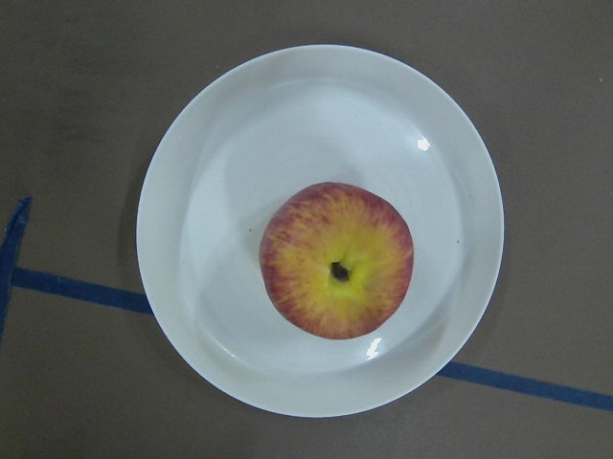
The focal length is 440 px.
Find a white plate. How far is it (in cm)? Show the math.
Location: (240, 143)
Opposite edges: (320, 45), (320, 417)
Size in pixels = 417 - 45 = 372 px
Physical size ≈ 18.6 cm
Depth = focal length · physical size / size in pixels = 440 · 18.6 / 372 = 22.0 cm
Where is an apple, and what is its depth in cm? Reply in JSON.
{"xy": [337, 261], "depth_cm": 17.9}
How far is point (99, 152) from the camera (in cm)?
22.3
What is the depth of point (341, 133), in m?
0.23
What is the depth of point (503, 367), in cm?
25.7
